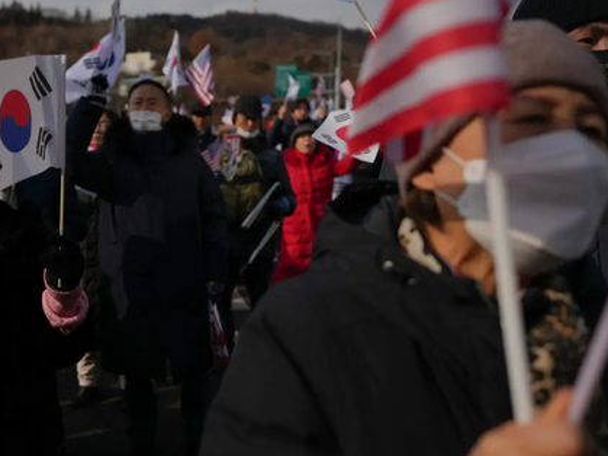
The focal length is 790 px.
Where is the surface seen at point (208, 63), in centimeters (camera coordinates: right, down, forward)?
(-140, -241, 1156)

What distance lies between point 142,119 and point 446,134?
12.2 ft

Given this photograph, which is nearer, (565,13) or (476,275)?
(476,275)

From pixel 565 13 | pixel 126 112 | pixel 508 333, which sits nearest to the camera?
pixel 508 333

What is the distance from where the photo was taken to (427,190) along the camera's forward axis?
1.26 metres

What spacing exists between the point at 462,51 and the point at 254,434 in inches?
22.8

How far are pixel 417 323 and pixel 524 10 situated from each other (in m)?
1.91

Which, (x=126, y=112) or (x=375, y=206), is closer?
(x=375, y=206)

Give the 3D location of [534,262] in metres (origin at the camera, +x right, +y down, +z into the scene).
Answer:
(0.33, 0.05, 1.19)

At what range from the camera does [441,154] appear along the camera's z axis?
47.1 inches

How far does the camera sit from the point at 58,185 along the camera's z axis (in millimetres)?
4965

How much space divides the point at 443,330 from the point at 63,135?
2.08 metres

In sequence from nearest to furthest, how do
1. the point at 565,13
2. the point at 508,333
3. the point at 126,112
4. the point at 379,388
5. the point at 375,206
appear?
the point at 508,333
the point at 379,388
the point at 375,206
the point at 565,13
the point at 126,112

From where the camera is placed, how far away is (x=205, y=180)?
4.52 meters

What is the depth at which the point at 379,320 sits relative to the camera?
1.18 meters

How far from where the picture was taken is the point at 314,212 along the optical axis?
22.2ft

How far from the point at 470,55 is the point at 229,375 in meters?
0.59

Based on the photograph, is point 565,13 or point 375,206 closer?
point 375,206

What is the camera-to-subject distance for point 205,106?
1204cm

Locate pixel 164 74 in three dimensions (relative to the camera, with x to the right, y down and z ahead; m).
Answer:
(-1.96, -2.16, 11.04)

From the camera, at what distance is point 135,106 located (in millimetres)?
4716

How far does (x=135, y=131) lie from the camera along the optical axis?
4.51m

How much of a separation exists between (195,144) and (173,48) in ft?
19.6
